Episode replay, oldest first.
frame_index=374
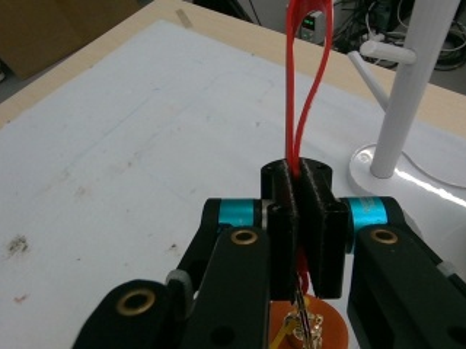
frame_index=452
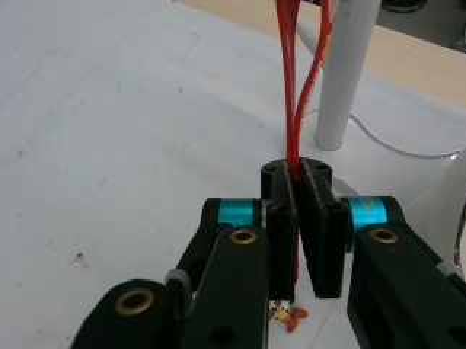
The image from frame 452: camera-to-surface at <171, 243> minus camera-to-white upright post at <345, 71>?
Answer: 6.9 centimetres
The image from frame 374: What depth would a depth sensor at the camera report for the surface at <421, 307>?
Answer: 4.8 centimetres
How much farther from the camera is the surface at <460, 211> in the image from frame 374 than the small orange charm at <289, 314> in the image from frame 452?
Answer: 4.5 centimetres
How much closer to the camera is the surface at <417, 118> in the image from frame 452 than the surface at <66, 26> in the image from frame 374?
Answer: 135.4 centimetres
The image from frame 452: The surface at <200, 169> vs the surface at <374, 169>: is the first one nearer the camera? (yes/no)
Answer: No
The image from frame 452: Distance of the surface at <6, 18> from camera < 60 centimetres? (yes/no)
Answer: Yes
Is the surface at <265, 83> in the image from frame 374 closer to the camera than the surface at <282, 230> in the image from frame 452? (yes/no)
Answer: No
